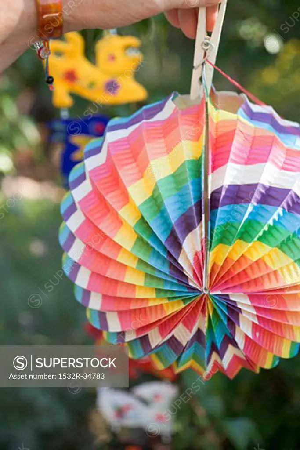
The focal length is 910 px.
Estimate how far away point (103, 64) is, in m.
1.06
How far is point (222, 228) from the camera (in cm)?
67.4
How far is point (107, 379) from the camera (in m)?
0.90
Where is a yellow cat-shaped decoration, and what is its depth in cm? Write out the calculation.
Position in the image: (97, 75)
Opposite edges: (49, 69), (135, 71)
Span in the image = sqrt((135 - 49)^2 + (71 - 69)^2) = 86 px
Actual span ≈ 10.0 cm
Distance from the camera = focal length * actual span / span in the image = 910 * 10.0 / 86 = 105.8 cm
